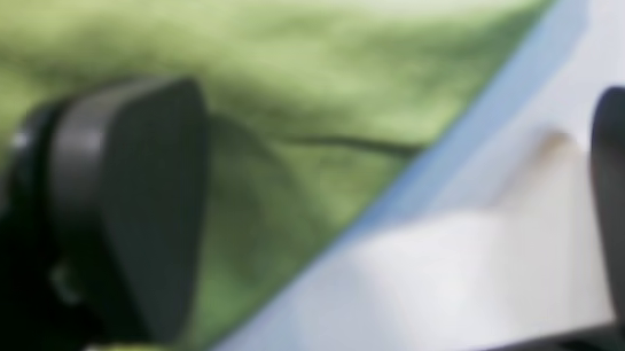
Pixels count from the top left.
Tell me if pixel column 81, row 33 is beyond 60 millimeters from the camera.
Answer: yes
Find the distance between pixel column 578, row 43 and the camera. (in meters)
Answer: 0.138 meters, roughly.
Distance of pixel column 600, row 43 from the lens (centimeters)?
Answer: I'd say 13.8 centimeters.
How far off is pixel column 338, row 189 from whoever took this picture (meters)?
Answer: 0.126 meters from the camera.
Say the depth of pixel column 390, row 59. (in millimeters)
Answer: Looks like 124 millimeters.
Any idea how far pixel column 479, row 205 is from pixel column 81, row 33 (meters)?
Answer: I'd say 0.088 meters.
